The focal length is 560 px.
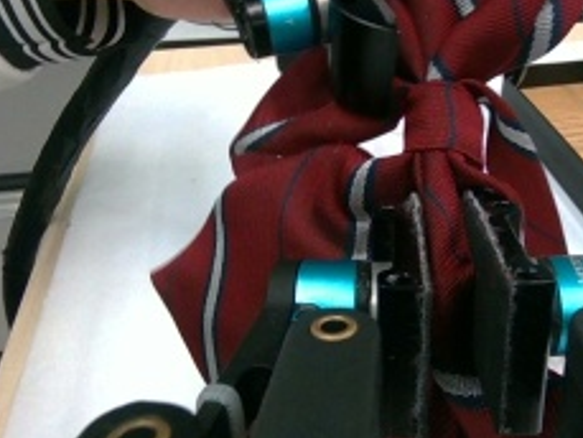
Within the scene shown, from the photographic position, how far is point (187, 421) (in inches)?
2.30

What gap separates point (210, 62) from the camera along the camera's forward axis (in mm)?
529

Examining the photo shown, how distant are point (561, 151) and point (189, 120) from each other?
0.909 ft

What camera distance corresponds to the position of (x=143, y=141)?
431 millimetres

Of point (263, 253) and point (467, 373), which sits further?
point (263, 253)

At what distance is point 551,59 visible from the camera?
49.5 cm

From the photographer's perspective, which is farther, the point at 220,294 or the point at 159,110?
the point at 159,110

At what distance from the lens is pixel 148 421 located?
5.9cm

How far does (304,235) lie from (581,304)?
0.051 m

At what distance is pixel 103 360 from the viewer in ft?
0.918

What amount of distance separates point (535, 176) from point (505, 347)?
67 millimetres

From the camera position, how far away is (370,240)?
97 mm

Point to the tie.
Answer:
(278,192)

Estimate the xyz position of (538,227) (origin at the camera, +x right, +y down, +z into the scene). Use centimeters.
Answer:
(5.9, 0.2, 12.4)

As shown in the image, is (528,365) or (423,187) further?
(423,187)

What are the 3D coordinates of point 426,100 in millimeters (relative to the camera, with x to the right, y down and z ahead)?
(26, -23, 106)

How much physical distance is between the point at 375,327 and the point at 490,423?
3.7cm

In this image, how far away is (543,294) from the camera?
7.1 cm
